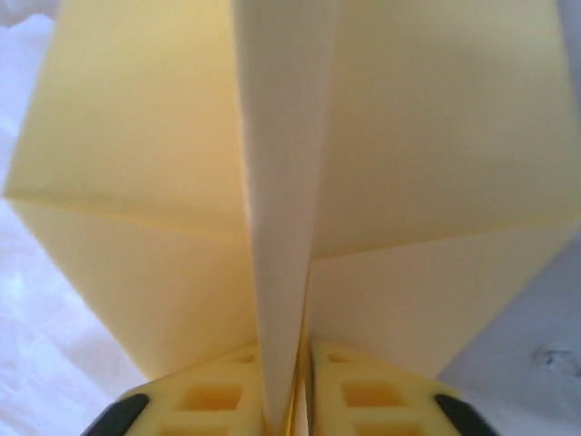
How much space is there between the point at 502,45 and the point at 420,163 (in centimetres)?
2.6

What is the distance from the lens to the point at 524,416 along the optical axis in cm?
8.3

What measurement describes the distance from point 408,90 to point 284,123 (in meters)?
0.028

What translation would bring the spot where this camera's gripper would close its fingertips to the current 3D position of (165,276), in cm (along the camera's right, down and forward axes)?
(-3.6, -2.0, 0.9)

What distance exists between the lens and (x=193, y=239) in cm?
9.6

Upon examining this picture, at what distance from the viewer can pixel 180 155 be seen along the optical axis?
0.092 meters

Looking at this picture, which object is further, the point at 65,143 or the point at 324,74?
the point at 65,143

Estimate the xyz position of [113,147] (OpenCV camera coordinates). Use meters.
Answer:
(-0.049, -0.020, 0.097)

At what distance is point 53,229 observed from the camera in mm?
111

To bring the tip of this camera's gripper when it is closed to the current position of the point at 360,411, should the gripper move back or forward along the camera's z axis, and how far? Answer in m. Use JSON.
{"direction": "back", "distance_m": 0.035}

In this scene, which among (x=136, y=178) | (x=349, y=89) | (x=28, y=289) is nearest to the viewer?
(x=349, y=89)

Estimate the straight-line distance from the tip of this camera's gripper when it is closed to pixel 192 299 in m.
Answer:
0.032

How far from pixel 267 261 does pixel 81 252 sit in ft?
0.205

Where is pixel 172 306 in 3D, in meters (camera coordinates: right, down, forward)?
(-0.035, 0.025, 0.104)

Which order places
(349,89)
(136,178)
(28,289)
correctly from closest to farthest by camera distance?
(349,89) → (136,178) → (28,289)

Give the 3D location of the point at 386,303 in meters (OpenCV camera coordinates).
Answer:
(0.023, 0.020, 0.086)

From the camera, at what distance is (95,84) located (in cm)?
9.4

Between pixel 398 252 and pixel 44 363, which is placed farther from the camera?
pixel 44 363

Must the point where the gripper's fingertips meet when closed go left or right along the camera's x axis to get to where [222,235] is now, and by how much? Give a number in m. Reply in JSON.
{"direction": "left", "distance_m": 0.018}

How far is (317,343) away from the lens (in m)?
0.091

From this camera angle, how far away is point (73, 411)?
0.427 feet

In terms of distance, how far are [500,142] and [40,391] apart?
16.9 cm

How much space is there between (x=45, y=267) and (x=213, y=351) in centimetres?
6.3

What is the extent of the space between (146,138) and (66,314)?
2.72 inches

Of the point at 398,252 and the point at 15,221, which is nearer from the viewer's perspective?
the point at 398,252

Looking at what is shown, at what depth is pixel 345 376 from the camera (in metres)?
0.071

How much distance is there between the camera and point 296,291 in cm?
8.9
